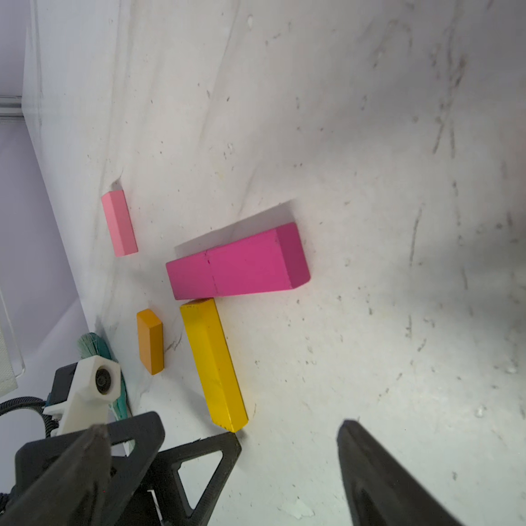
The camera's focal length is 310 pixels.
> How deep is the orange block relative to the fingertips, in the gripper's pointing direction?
18.9 cm.
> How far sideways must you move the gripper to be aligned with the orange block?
7.6 cm to the left.
